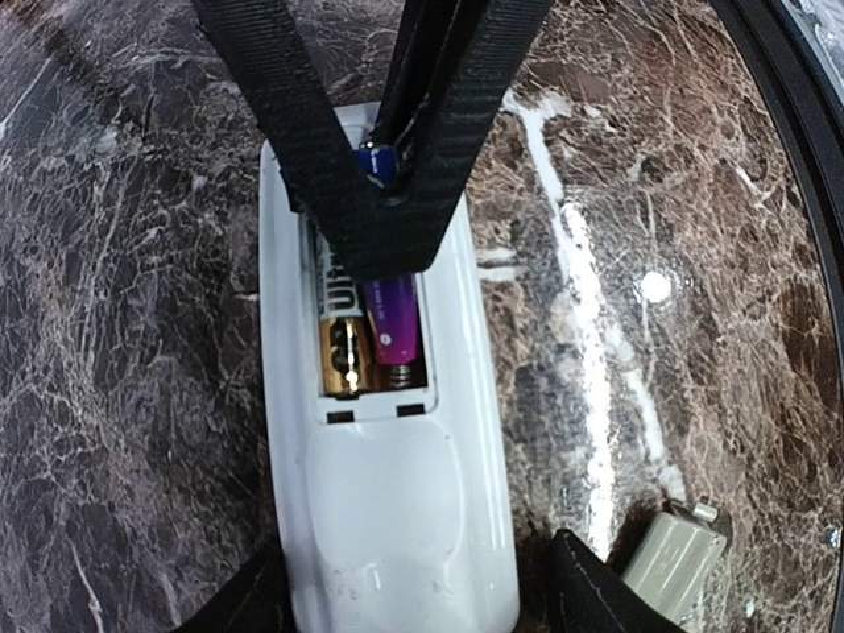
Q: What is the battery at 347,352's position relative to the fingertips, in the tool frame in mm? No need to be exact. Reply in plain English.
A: The fingertips will meet the battery at 347,352 after a gripper-frame move of 15 millimetres to the left, 45 millimetres up and 15 millimetres forward.
